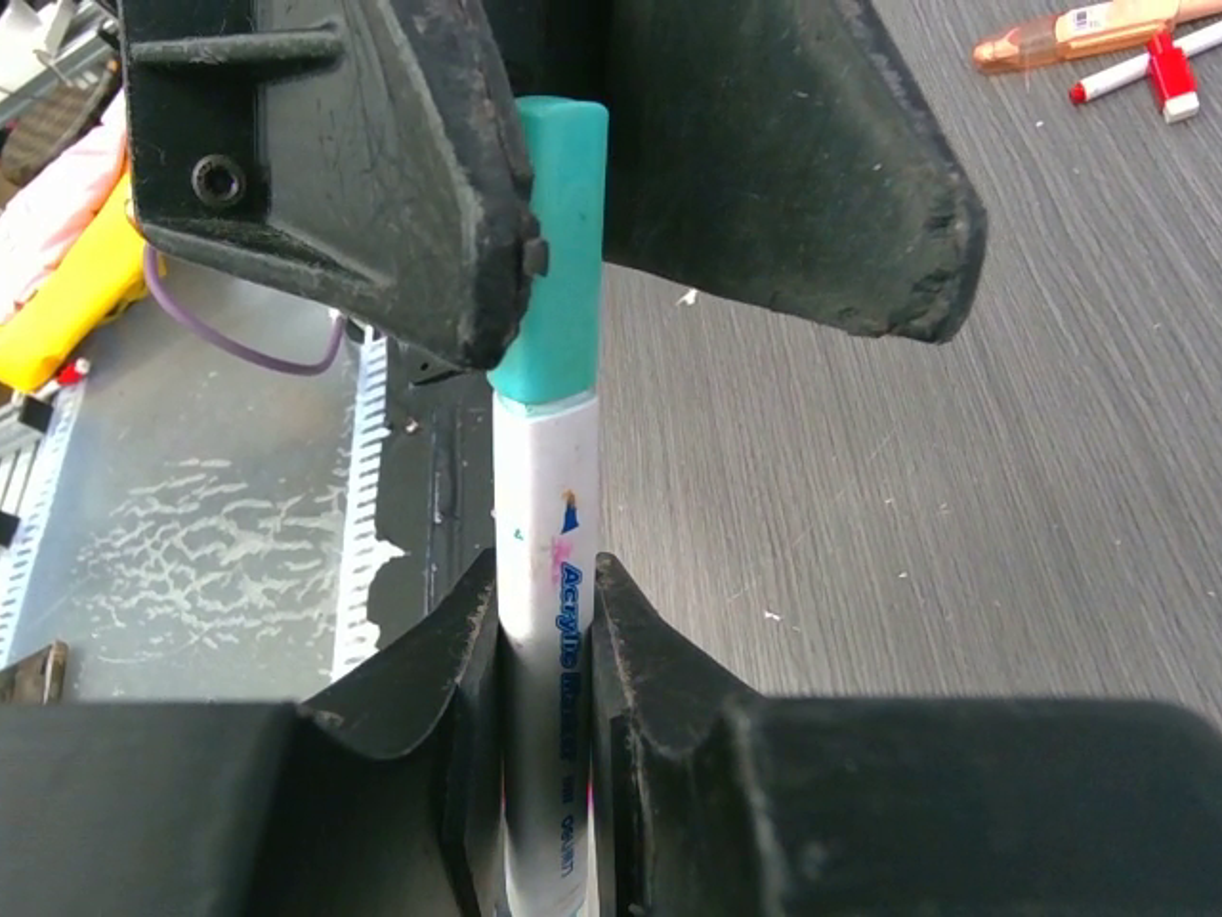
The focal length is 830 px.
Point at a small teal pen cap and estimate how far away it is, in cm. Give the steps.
Pixel: (545, 371)
Endpoints: (540, 403), (572, 101)
Span in the image = sqrt((572 - 540)^2 + (403 - 101)^2) = 304 px
Actual span ≈ 3.0 cm
Depth = focal length * actual span / span in the image = 830 * 3.0 / 304 = 8.2 cm
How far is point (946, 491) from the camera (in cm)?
35.1
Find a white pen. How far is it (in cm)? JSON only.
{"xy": [1203, 39], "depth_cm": 37.2}
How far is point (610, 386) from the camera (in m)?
0.46
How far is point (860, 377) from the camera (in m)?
0.39
